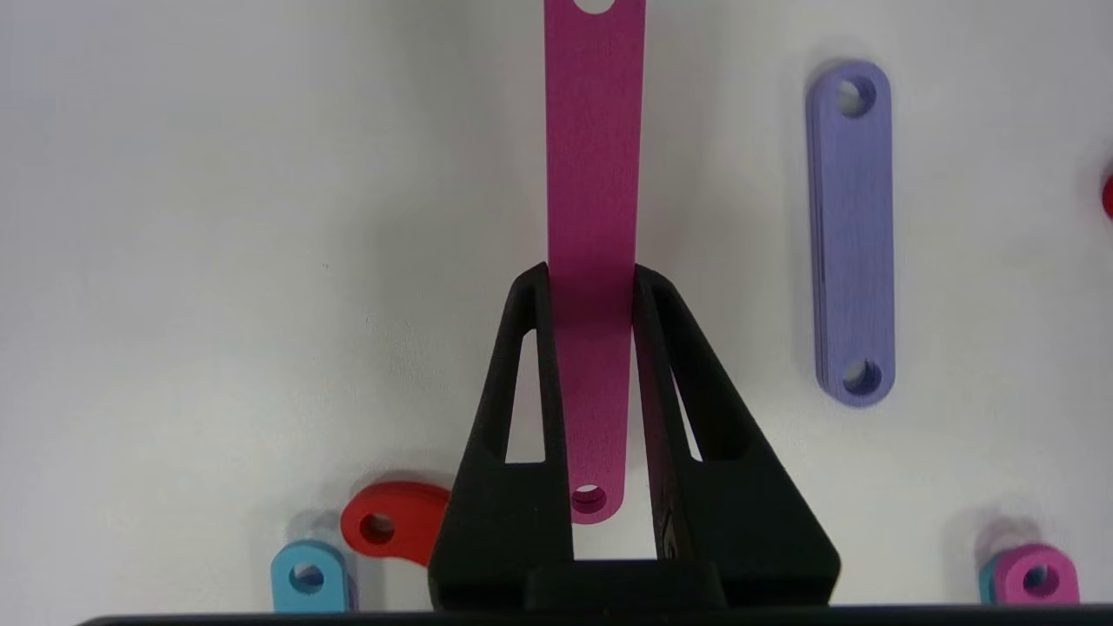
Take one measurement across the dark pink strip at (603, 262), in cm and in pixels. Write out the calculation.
Actual size: about 1.8 cm
Edges: (548, 262), (635, 262)
Apparent size = 635 - 548 = 87 px
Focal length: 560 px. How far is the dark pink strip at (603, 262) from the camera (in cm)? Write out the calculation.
Distance = focal length * actual size / apparent size = 560 * 1.8 / 87 = 11.6 cm
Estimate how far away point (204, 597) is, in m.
0.17
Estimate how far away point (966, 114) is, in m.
0.14
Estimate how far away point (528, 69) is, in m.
0.14
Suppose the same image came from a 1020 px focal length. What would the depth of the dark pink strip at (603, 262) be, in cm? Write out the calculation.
Distance = focal length * actual size / apparent size = 1020 * 1.8 / 87 = 21.1 cm
